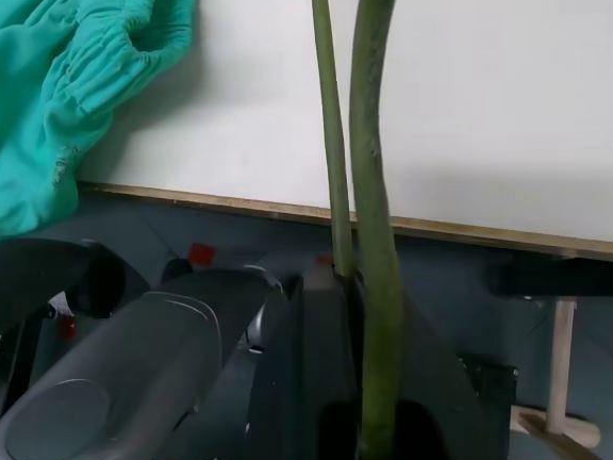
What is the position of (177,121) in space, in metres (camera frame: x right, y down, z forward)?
(-0.069, -0.058, 0.223)

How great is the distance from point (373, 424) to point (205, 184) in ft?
0.578

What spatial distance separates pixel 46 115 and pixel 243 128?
0.091 meters

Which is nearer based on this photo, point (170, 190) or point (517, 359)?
point (170, 190)

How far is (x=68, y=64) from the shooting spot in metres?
0.187

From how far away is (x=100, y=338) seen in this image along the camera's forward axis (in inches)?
11.31

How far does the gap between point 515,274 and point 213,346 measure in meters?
0.566

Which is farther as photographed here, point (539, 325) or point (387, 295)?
point (539, 325)

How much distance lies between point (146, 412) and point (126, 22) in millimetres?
220

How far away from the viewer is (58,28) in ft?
0.702

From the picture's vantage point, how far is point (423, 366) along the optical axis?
6.3 centimetres

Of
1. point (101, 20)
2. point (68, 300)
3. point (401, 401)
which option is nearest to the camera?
point (401, 401)

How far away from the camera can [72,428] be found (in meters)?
0.231

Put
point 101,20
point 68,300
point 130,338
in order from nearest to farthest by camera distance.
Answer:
point 101,20 < point 130,338 < point 68,300

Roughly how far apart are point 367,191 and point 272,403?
0.110 ft

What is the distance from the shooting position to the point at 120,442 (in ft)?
0.779

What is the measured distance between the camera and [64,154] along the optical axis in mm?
197

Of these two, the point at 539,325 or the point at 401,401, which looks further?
the point at 539,325

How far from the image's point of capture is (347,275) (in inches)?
3.47

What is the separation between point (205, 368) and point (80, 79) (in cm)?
22.3

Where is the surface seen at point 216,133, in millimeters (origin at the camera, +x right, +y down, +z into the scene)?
(-47, -50, 219)

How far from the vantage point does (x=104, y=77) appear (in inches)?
7.14

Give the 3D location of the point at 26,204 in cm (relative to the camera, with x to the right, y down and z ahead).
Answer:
(-14.1, -1.3, 20.6)
